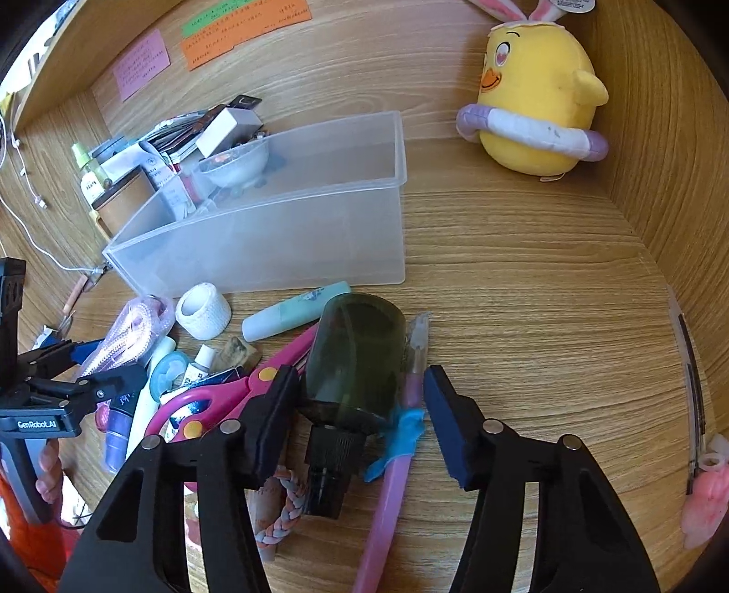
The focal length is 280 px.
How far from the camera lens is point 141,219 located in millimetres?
210

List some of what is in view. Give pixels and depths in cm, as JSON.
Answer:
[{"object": "tape roll", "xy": [203, 310], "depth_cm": 16.8}, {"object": "bottle", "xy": [356, 356], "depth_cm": 10.9}, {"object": "pen", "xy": [392, 496], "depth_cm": 9.4}]

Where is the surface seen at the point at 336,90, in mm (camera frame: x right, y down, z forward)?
(-30, -287, 301)

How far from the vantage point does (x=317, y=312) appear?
6.44 inches

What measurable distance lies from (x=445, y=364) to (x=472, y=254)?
86 millimetres

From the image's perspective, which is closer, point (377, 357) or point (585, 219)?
point (377, 357)

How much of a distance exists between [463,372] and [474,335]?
0.078 feet

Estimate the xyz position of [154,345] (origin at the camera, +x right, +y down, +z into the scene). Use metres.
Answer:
(-0.148, 0.031, 0.162)

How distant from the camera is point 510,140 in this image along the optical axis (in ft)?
0.597

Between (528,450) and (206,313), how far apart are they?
189 mm

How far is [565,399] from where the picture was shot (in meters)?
0.107

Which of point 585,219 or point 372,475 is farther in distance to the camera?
point 585,219

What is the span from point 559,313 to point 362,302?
0.392 feet

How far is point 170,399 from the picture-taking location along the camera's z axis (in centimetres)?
11.5

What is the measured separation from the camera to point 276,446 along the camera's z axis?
8.0 cm

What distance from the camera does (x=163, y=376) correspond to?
15.2cm

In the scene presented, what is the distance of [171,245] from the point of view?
0.542ft

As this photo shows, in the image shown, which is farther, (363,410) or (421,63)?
(421,63)
